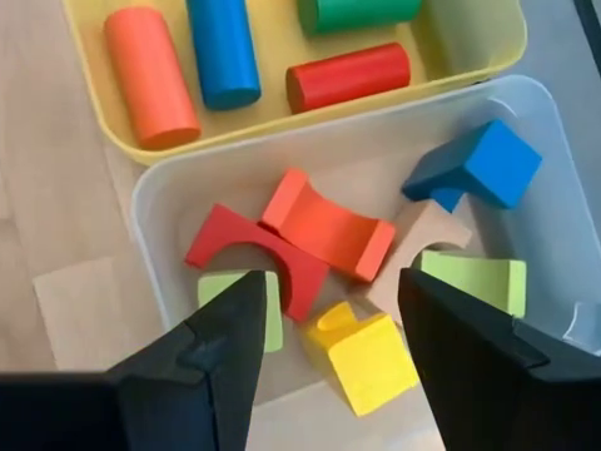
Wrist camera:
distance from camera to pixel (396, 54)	21.0 cm
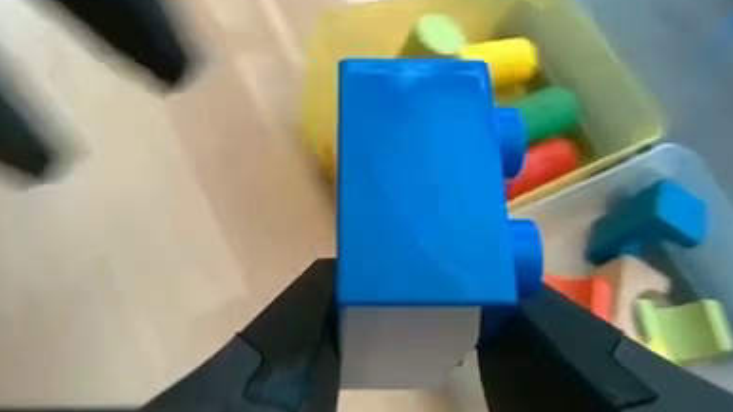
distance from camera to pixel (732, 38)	233.0 cm
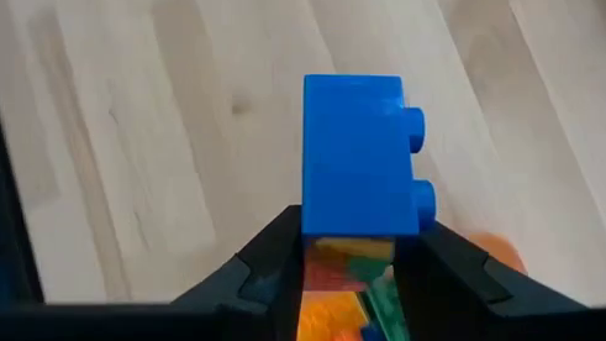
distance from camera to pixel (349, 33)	32.3 cm
